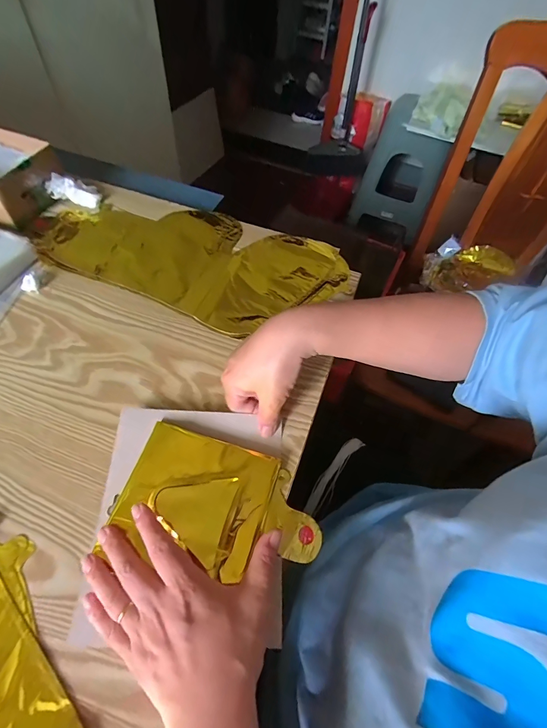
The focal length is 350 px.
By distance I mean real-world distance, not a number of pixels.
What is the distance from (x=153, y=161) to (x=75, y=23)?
502 mm

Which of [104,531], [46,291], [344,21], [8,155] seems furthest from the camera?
[344,21]

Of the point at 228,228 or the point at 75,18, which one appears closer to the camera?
the point at 228,228

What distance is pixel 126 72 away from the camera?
130.4 cm

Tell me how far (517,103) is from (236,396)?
235.1 centimetres

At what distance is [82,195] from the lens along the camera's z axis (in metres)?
0.555

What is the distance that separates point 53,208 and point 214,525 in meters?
0.552

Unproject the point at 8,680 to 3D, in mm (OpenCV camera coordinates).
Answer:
(-190, 227, 248)

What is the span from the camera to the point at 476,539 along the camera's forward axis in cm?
19.8

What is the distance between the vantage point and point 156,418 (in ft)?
1.161

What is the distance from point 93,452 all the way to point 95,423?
32 millimetres

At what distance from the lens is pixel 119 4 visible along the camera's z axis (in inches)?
42.93

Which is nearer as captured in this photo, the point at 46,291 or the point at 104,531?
the point at 104,531

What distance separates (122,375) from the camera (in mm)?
396

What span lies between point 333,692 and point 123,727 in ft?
0.502

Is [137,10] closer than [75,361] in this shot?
No

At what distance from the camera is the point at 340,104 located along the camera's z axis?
5.793 ft

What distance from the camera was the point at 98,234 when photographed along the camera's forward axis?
0.521 meters

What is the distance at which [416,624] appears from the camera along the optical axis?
22.2 cm

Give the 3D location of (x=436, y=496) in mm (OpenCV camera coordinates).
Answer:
(176, 143, 375)

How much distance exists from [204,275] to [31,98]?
4.983 ft

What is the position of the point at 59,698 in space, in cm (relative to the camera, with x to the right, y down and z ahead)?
(-15.2, 23.8, 24.6)

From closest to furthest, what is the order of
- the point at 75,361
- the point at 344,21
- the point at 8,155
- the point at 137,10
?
1. the point at 75,361
2. the point at 8,155
3. the point at 137,10
4. the point at 344,21
